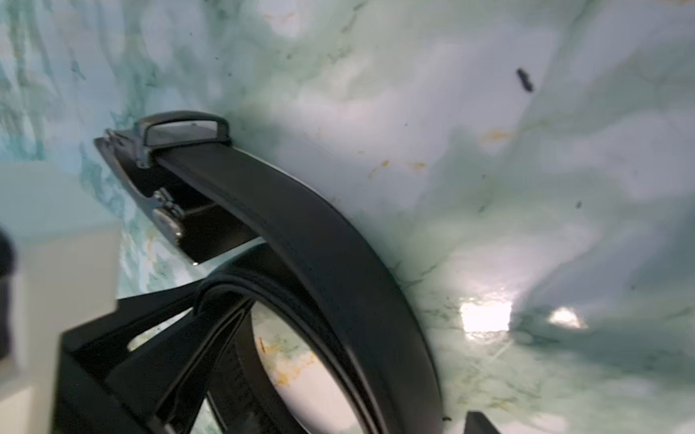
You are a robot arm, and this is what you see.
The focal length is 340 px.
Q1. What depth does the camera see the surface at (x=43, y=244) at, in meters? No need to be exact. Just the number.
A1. 0.07

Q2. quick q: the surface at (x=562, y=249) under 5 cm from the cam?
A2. No.

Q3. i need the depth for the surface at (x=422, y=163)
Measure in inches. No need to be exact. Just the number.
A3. 4

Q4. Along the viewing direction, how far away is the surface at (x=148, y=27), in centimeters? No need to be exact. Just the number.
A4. 17

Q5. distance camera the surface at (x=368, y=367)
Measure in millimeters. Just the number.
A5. 98

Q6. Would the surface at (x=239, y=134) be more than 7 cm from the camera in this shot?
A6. Yes.

